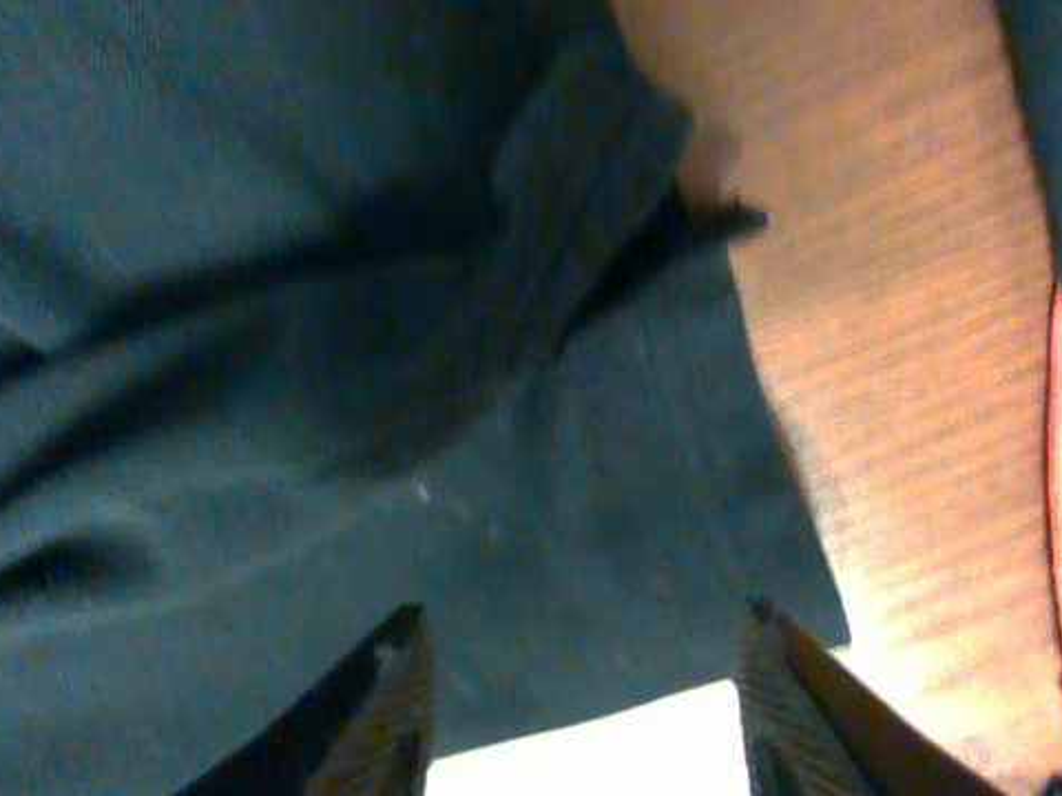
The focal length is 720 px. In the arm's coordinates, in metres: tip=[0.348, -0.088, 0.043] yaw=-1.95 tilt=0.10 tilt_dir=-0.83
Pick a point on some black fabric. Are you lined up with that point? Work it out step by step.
Black fabric: at (317, 368)
Where the gripper would land: (569, 474)
Gap right in the picture ≈ -0.048 m
Gap up in the picture ≈ 0.023 m
Picture right, in the arm's axes = (cos(yaw), sin(yaw)) = (cos(-1.95), sin(-1.95)) = (-0.370, -0.929)
Picture up, in the arm's axes = (-sin(yaw), cos(yaw)) = (0.929, -0.370)
Move = gap right · picture right + gap up · picture up = -0.048 · (-0.370, -0.929) + 0.023 · (0.929, -0.370) = (0.039, 0.036) m
New position = tip + move = (0.348, -0.088) + (0.039, 0.036) = (0.387, -0.052) m
Distance to move = √(0.039² + 0.036²) = 0.053 m
Lined up (within 0.02 m)? 0.053 ≥ 0.02, so no
